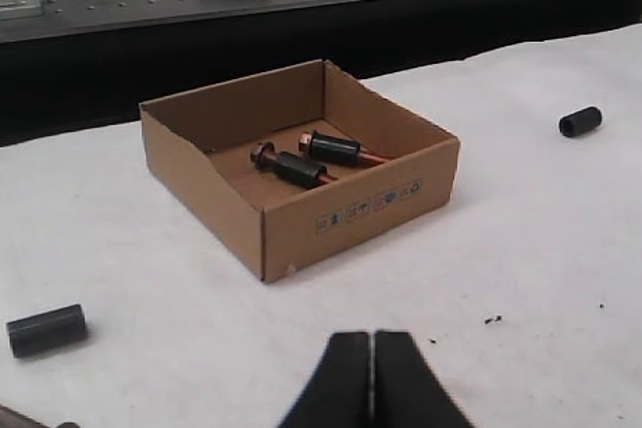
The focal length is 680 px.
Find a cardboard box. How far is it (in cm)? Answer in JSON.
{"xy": [278, 225], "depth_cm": 36.9}
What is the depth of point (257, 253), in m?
0.371
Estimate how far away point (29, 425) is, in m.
0.283
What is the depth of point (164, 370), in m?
0.323
